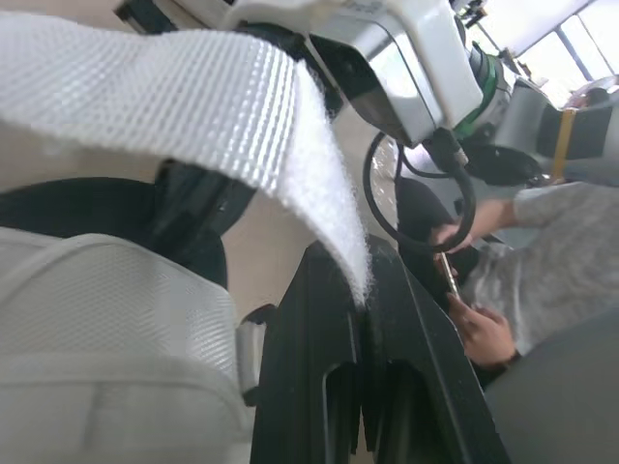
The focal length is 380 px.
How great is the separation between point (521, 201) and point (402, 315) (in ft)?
2.916

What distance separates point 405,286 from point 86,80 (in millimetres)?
64

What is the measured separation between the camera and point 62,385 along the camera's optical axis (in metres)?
0.081

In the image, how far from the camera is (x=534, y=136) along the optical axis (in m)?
0.269

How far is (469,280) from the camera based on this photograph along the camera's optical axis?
875mm

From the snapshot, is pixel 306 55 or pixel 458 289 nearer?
pixel 306 55

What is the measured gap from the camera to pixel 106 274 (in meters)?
0.106

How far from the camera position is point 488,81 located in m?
0.248

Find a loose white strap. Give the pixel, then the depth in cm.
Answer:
(194,107), 5.9 cm

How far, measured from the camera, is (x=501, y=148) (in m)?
0.272

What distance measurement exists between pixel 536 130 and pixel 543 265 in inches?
24.51

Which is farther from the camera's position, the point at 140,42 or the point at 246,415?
the point at 246,415

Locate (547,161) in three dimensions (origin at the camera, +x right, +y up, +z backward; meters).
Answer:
(0.169, 0.049, -0.272)

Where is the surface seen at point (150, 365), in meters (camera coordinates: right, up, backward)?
(-0.040, -0.033, -0.093)

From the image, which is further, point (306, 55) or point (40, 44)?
point (306, 55)

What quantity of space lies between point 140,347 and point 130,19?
12.0 cm

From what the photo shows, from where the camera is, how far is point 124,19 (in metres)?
0.143

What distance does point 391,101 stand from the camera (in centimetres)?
11.0
